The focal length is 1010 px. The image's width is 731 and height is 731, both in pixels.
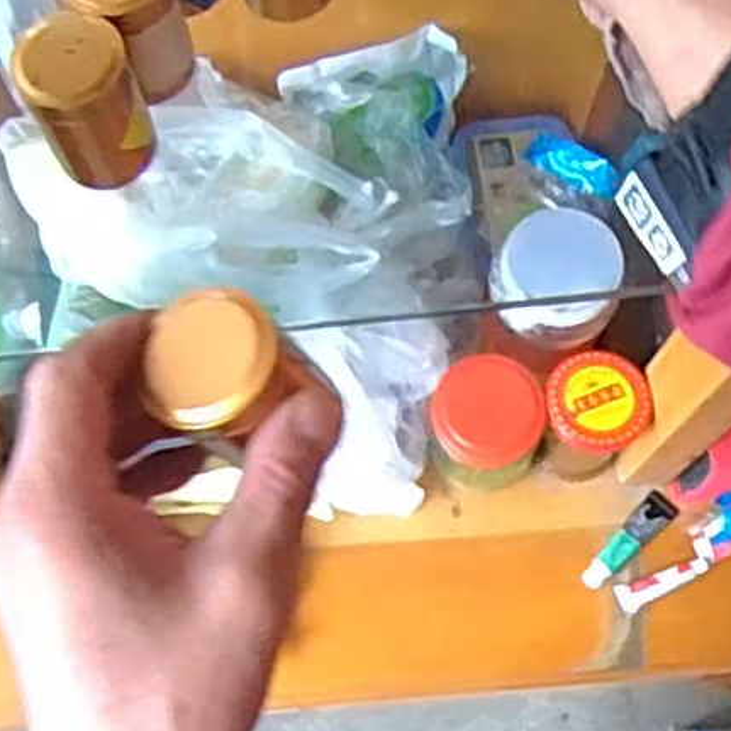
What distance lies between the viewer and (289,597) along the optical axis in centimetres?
27.1

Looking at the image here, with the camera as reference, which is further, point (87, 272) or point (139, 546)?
point (87, 272)

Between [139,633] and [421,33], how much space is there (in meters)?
0.521

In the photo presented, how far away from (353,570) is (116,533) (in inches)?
18.41

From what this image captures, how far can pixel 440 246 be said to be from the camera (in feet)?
2.198

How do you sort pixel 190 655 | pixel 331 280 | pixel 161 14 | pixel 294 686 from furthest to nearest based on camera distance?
pixel 294 686
pixel 331 280
pixel 161 14
pixel 190 655

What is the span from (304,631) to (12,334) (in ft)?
0.933

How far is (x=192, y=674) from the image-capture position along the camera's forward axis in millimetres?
257

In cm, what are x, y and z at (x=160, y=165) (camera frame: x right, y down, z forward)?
(-12.7, -12.3, 61.6)

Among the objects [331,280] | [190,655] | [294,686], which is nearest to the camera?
[190,655]

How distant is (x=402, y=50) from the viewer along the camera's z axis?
26.97 inches

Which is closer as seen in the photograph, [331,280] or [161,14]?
[161,14]

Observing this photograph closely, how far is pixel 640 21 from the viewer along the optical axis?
325 millimetres

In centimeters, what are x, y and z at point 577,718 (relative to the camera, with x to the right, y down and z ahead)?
(26.8, 44.7, 130.4)

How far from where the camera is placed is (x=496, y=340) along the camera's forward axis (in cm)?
69.6

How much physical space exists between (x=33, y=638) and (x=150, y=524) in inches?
1.68

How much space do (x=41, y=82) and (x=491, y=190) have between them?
0.408 metres

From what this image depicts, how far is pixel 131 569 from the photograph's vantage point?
0.858 ft

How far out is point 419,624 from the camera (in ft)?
2.338

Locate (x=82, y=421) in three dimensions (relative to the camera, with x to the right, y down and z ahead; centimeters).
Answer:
(-7.8, 1.5, 27.4)

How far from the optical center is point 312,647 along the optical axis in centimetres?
70.2

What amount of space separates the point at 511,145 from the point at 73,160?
41.4cm

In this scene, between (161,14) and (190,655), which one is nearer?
(190,655)
